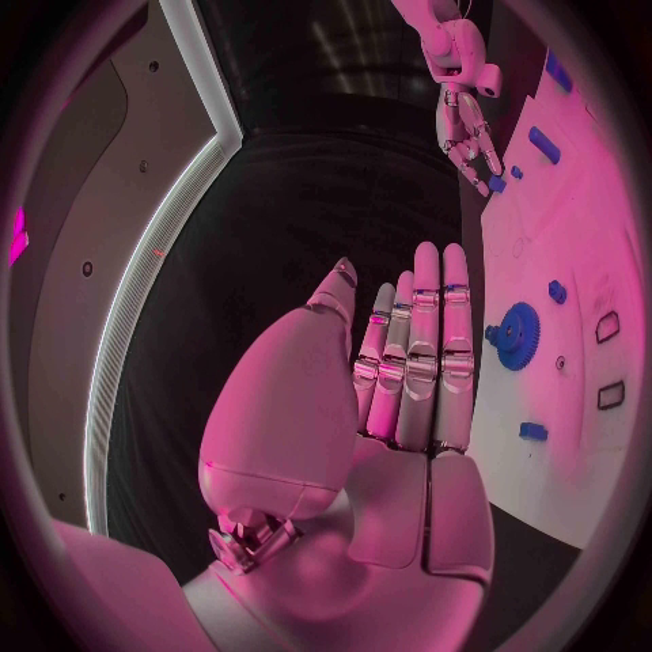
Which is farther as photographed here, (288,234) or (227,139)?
(227,139)

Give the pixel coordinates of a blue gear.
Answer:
[516, 333]

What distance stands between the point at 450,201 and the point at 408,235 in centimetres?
32.3

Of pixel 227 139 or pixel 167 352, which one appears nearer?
pixel 167 352

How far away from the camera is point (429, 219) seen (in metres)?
0.67

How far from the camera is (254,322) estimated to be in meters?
0.64

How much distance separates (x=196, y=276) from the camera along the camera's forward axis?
0.75 metres

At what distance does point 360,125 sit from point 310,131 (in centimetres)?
36.7

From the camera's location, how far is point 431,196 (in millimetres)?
709

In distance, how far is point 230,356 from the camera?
0.61 m

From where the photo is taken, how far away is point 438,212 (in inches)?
26.57

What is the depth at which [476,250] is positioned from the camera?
287 millimetres

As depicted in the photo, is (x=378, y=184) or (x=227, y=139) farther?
(x=227, y=139)

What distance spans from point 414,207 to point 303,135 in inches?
37.30

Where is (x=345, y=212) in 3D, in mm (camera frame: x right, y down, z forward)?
(72, -396, 737)

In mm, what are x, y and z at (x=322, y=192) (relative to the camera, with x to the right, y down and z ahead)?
(-31, -520, 798)

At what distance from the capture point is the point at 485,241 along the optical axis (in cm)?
24.9

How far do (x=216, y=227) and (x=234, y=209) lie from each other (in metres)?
0.12
